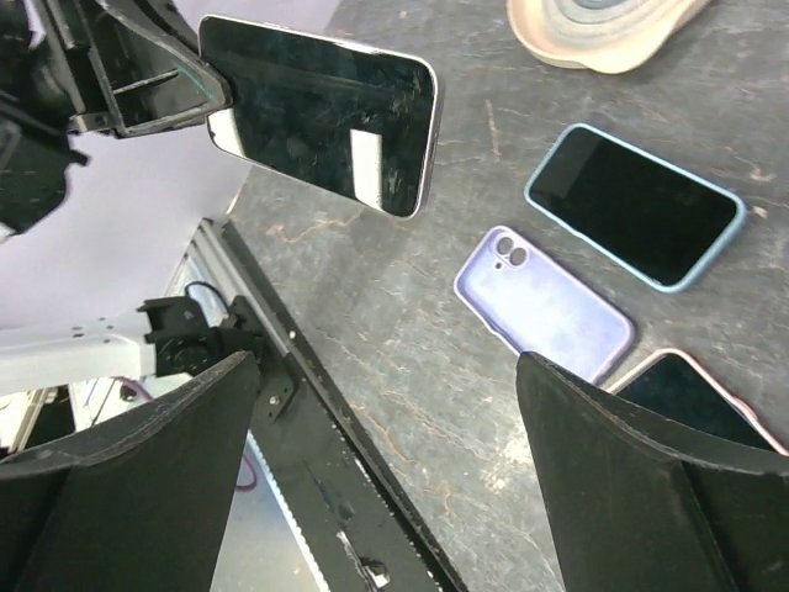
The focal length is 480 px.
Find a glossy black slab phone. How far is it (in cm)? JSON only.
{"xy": [335, 114], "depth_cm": 22.5}
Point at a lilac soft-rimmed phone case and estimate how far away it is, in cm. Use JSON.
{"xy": [533, 305], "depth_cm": 39.6}
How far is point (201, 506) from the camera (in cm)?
10.7
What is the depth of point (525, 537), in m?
0.367
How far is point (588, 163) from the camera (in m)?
0.379
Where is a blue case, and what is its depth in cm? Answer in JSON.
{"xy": [737, 221], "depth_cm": 30.4}
